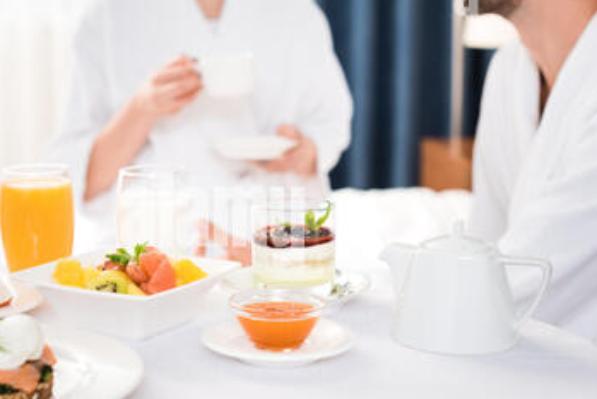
Can u tell how long the white bowl of fruit salad at pixel <127, 290> is
I need it in m.
Along its longest axis, the white bowl of fruit salad at pixel <127, 290> measures 0.21 meters.

Find the distance between the white teapot and the camera. I need it in m.
Looking through the camera, the white teapot is about 1.32 meters away.

